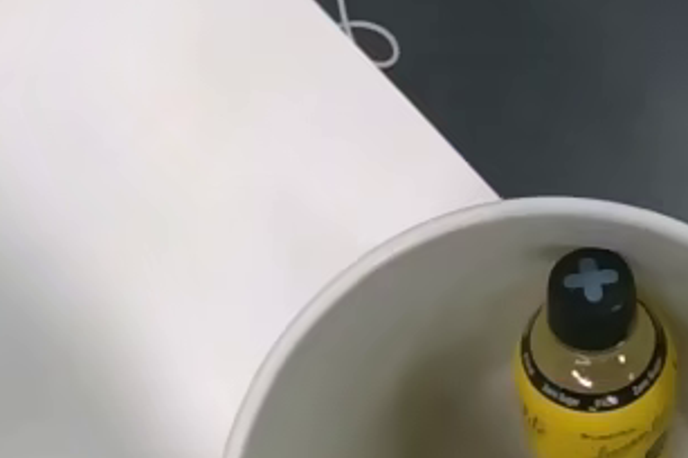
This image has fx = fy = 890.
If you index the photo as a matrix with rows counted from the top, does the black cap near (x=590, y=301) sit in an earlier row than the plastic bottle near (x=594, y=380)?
yes
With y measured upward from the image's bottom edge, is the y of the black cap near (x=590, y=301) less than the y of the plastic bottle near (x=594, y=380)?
no
